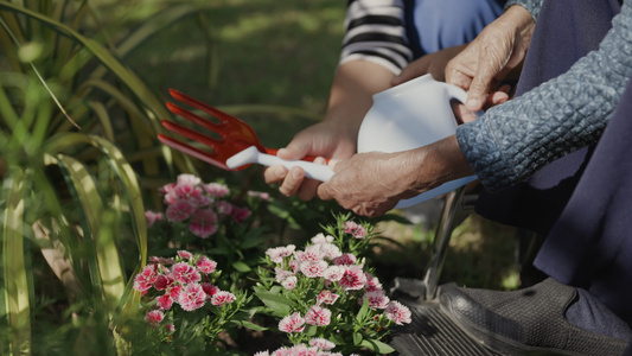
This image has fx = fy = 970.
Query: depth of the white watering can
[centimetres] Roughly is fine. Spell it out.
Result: one hundred eleven centimetres
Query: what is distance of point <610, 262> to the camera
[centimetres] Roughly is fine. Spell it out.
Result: one hundred two centimetres
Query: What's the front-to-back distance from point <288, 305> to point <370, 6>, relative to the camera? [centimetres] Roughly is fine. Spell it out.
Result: twenty-eight centimetres
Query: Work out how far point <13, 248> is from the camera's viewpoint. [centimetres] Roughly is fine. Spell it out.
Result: one hundred five centimetres
